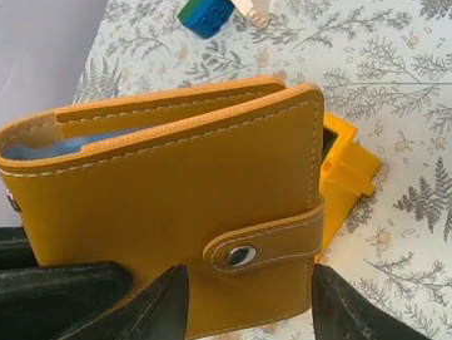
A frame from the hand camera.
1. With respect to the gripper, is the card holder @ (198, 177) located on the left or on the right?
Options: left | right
left
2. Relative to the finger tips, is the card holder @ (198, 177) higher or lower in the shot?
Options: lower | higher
higher
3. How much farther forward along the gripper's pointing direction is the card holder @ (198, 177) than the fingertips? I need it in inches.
0.2 in.
